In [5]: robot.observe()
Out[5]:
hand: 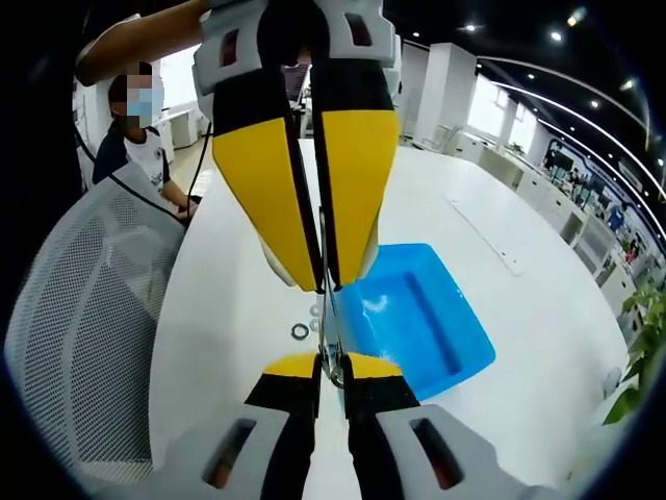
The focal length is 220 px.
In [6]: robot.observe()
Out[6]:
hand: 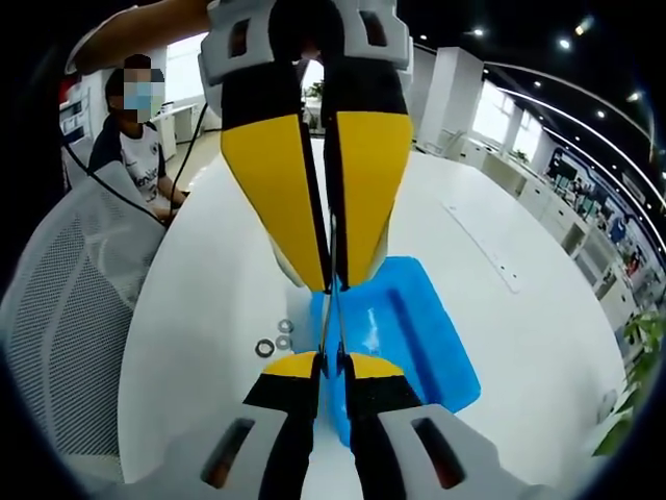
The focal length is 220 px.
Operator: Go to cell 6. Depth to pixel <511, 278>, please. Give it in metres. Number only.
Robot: 0.32
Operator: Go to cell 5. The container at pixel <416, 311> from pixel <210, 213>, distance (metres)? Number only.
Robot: 0.37
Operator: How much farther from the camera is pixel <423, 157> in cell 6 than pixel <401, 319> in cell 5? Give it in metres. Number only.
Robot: 0.57
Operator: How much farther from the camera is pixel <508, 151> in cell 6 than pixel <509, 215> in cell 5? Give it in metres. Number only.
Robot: 2.96
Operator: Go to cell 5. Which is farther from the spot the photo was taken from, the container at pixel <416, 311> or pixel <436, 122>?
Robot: pixel <436, 122>
